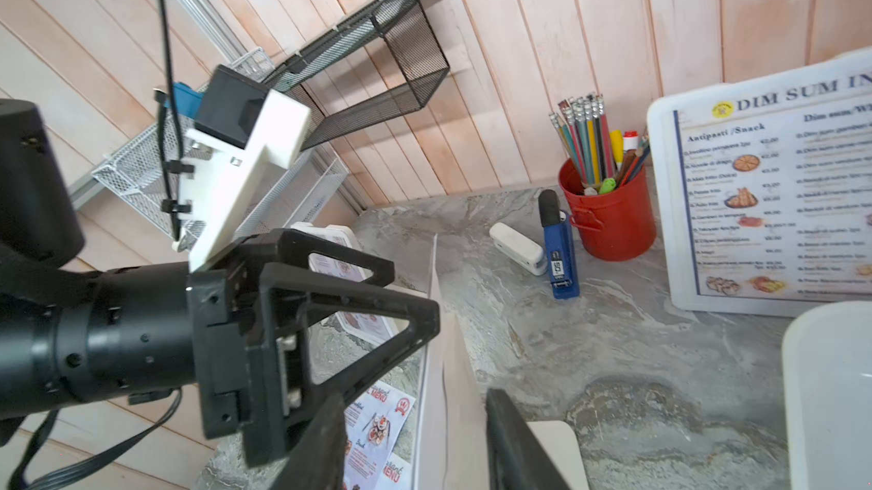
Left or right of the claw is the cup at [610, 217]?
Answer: Right.
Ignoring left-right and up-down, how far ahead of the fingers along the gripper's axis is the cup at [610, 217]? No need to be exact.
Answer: 0.31 m.
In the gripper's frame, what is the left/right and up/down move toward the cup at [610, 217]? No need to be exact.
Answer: 0.23 m to the right, then 0.10 m down.
